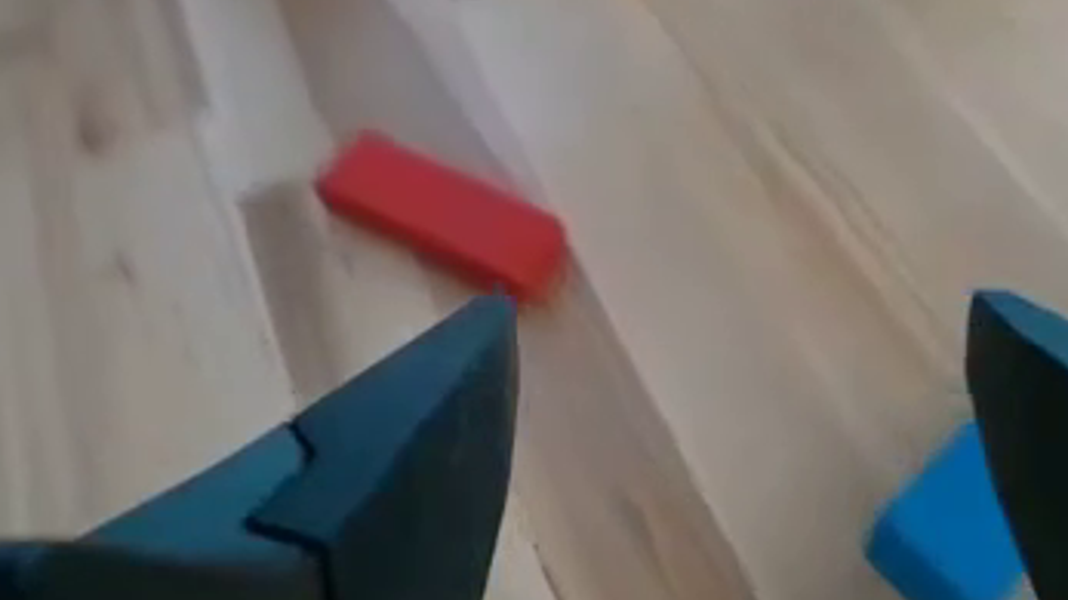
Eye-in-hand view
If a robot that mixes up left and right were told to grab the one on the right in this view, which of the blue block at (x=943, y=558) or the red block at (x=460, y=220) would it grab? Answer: The red block.
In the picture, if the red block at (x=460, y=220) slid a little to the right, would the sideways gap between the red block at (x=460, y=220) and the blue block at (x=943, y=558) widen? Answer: No.
